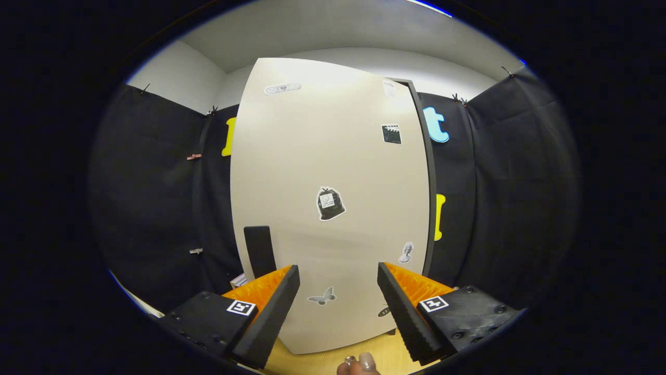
Figure out whether point <191, 215> or the shoe cabinet door at <333, 172> is nearer the camera.
the shoe cabinet door at <333, 172>
Which is the more faraway one, point <478, 163> or point <393, 272>?
point <478, 163>
depth of point <223, 235> relative to point <294, 218>, how much more
Give it in mm.
~498 millimetres
From the camera, how far is point <415, 177> in mm?
~302 millimetres
I want to know how far point <439, 227> is from the camera. Give it in mm.
~821 millimetres
Say how far the shoe cabinet door at <333, 172> is from point <294, 218>. Give it in mm.
~97 millimetres
